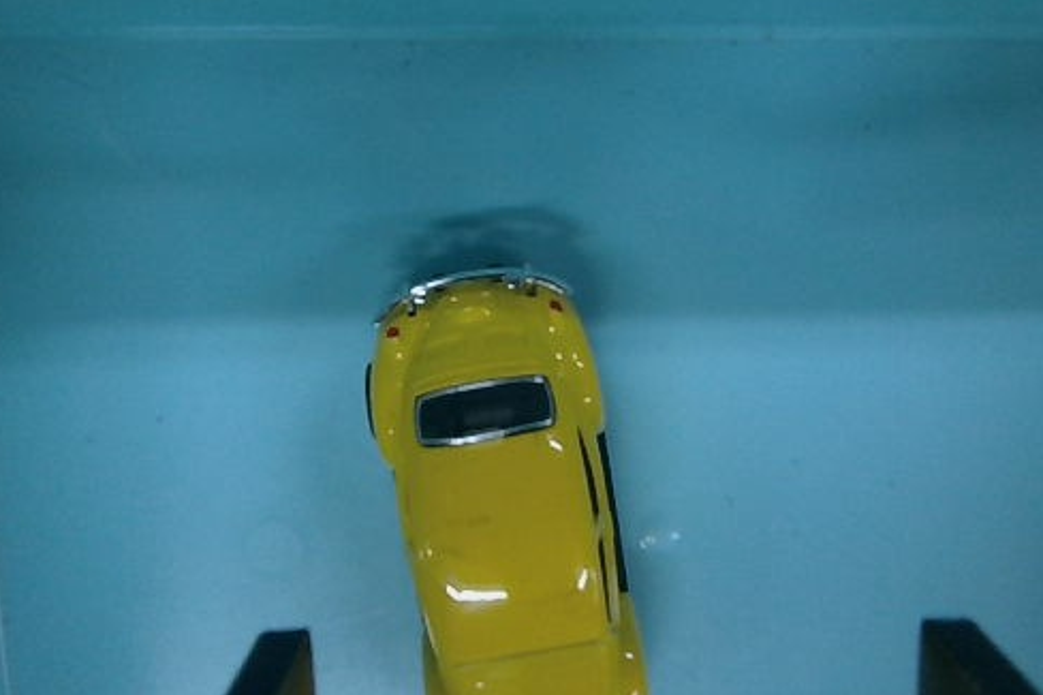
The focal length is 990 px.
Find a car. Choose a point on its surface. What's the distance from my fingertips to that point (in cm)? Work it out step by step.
Where the fingertips would meet: at (611, 653), depth ≈ 16.0 cm
Car: at (481, 375), depth ≈ 18.5 cm
Ahead = object depth − fingertip depth = 18.5 − 16.0 = 2.5 cm
Right of the fingertips ≈ -2.3 cm
Down from the fingertips ≈ -4.3 cm
Distance = √(ahead² + right² + down²) = √(2.5² + (-2.3)² + (-4.3)²) = 5.5 cm
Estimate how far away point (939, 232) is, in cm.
21.2
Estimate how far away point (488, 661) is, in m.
0.195
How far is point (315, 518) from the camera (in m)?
0.220
